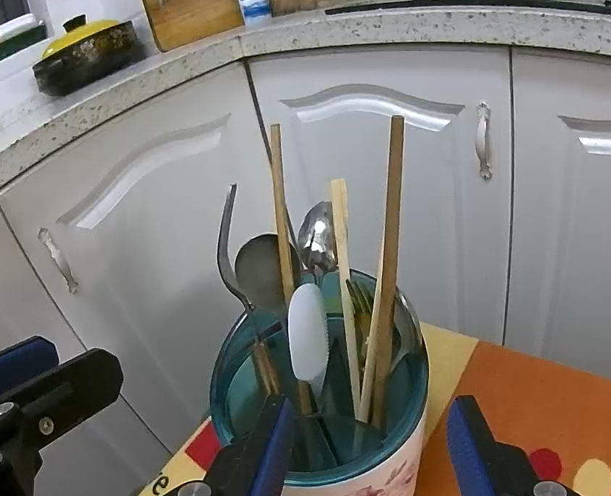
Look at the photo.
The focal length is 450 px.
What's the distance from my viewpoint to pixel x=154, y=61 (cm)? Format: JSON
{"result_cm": 74.6}
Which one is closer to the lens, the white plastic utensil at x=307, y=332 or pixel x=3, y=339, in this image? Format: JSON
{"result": "white plastic utensil at x=307, y=332"}
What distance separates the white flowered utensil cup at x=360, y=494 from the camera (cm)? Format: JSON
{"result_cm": 19.7}
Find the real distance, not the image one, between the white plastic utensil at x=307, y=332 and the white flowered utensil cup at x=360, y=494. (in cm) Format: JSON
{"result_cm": 9.5}
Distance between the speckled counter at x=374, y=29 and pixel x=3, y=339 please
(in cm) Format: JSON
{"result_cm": 64.0}
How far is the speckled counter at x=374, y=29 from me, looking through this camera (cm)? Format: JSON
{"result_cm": 53.0}
